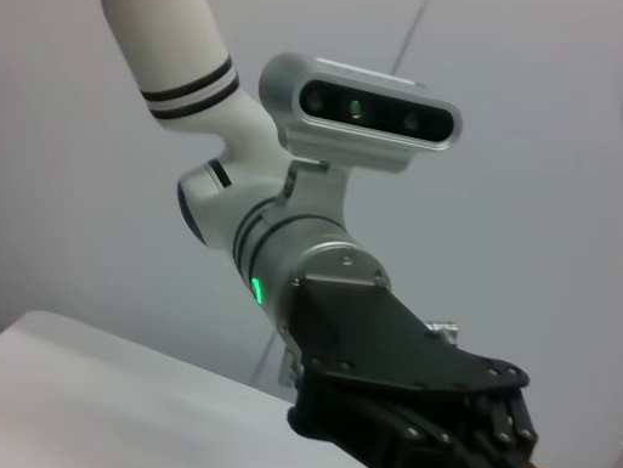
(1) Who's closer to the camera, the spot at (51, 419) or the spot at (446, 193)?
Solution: spot at (51, 419)
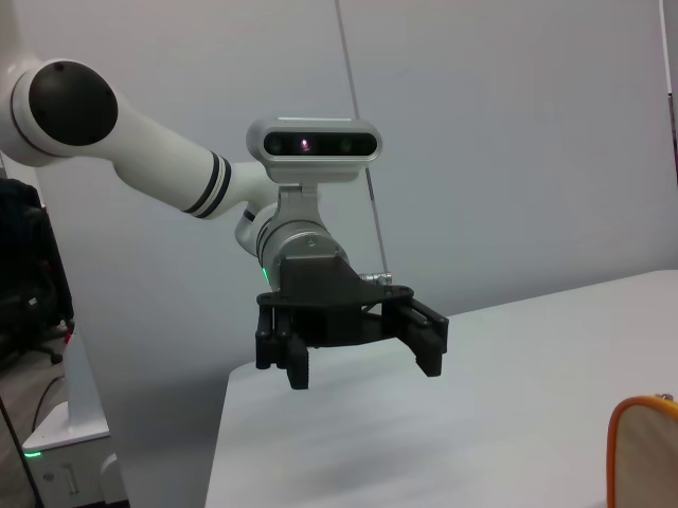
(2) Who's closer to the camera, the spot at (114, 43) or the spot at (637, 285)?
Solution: spot at (114, 43)
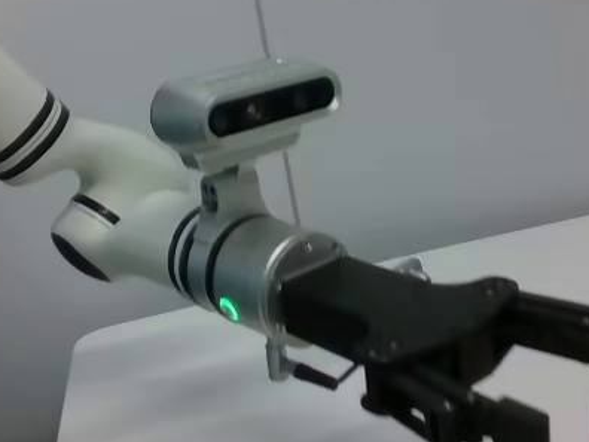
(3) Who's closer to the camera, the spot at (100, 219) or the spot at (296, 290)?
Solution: spot at (296, 290)
